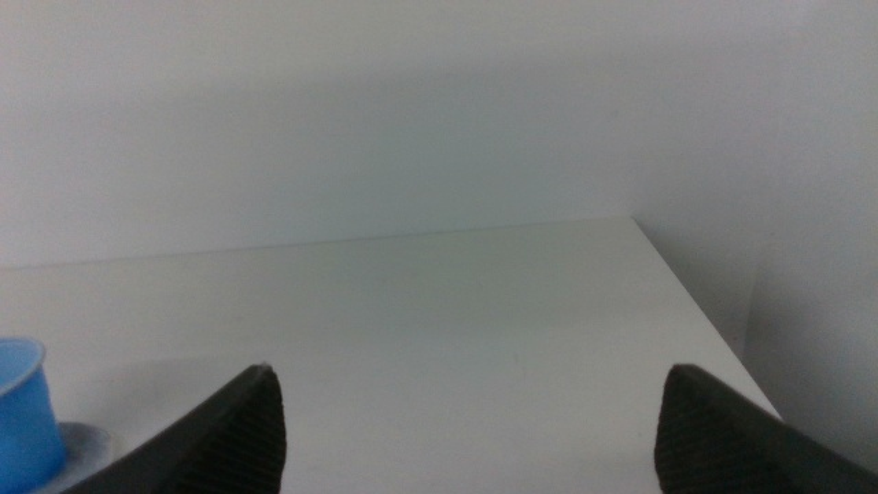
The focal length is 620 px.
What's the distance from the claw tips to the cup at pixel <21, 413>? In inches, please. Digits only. 12.9
